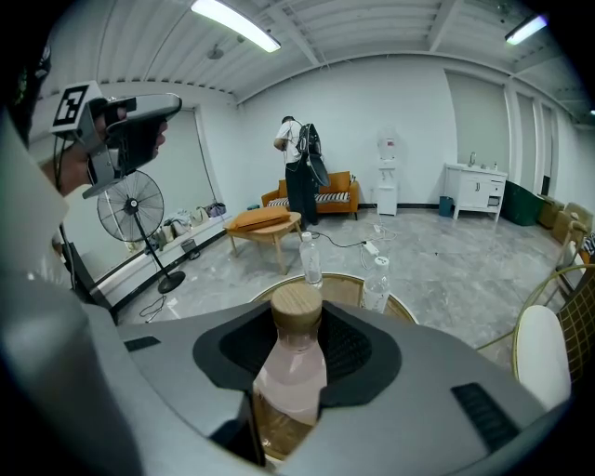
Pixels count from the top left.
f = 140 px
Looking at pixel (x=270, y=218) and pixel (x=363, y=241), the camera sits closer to pixel (x=270, y=218).
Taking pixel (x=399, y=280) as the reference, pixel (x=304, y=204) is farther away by 4 feet.
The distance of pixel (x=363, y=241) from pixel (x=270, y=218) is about 4 feet.
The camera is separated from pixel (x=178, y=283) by 5 feet.
